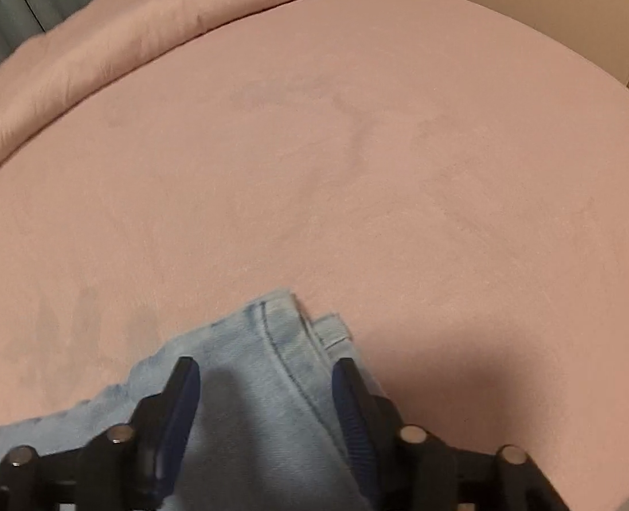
> I'd like to know how much farther point (12,66) is than point (540,85) from where the camera is. (Unit: cm)
38.2
> Point (343,109) — depth? (Unit: cm)
24.3
> Distance from point (23,297) to point (540,85)? (Unit: cm)
46.8
> How distant is point (12,66) from point (46,176)? (Unit: cm)
76.9
> Depth comparison between point (23,297) and point (46,176): which is farther?
point (46,176)
> please estimate depth for point (450,275)
(Unit: cm)
15.7
> What's the depth to point (0,404)? (Unit: cm)
15.6
